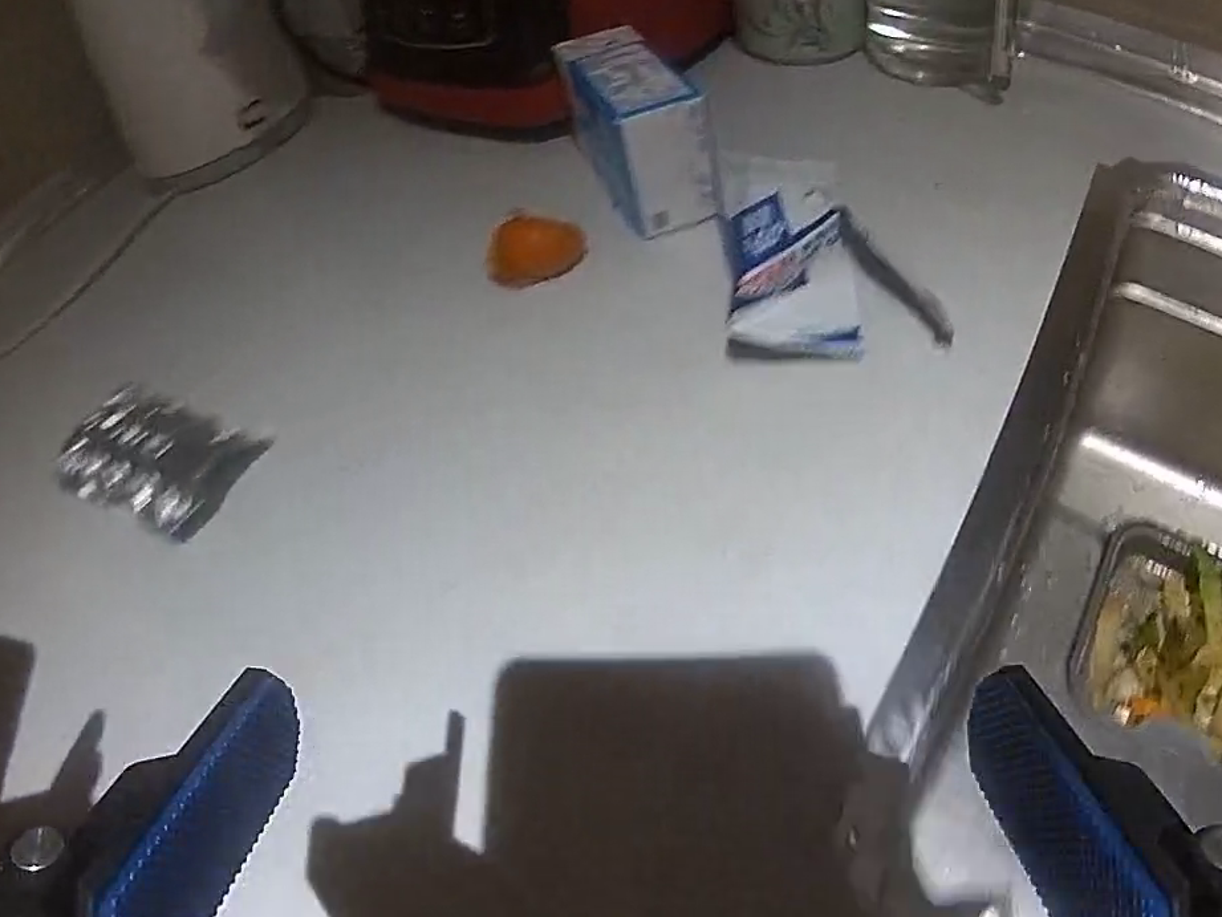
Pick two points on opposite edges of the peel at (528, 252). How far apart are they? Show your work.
Real span ≈ 4.2 cm
Edges: (486, 246), (581, 260)
Span in pixels = √((581 - 486)² + (260 - 246)²) = 96 px
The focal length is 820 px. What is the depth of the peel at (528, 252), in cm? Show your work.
Depth = focal length · real span / span in pixels = 820 · 4.2 / 96 = 35.9 cm
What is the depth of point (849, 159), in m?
0.386
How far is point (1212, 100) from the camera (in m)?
0.376
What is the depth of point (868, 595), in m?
0.236
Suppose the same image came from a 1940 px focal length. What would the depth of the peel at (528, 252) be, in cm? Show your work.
Depth = focal length · real span / span in pixels = 1940 · 4.2 / 96 = 84.9 cm
